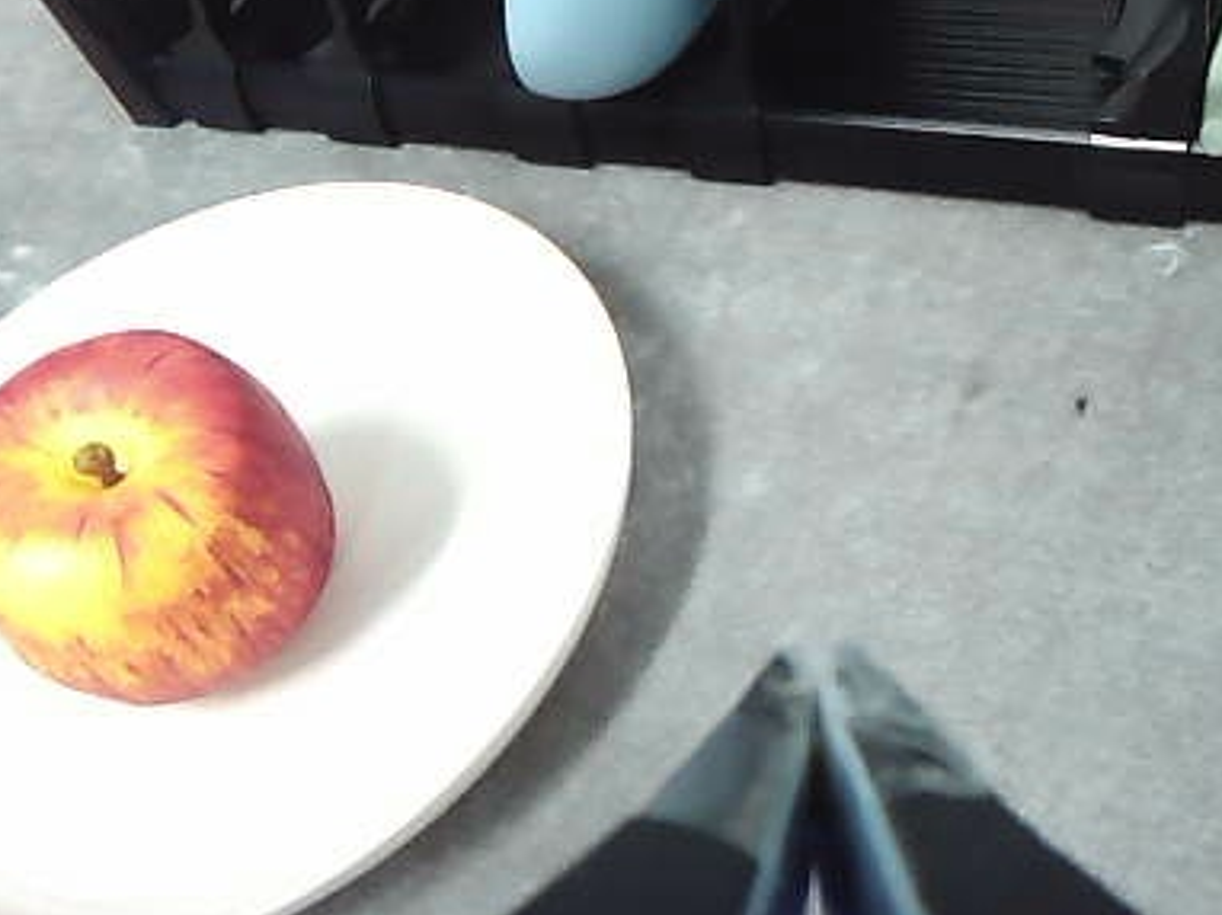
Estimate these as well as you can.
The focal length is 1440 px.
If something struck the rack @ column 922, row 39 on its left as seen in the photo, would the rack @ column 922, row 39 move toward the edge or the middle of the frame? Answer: The edge
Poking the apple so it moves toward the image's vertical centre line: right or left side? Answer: Left
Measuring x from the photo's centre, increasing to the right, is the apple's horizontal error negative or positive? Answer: Negative
